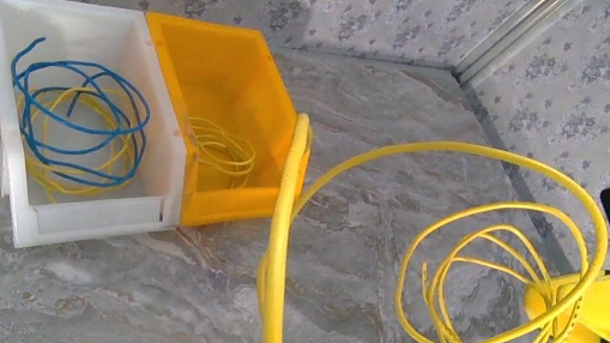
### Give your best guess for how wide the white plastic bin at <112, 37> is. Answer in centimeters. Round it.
about 12 centimeters

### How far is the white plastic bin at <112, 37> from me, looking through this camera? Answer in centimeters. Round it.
about 40 centimeters

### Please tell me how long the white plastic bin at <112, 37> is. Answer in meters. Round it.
about 0.19 meters

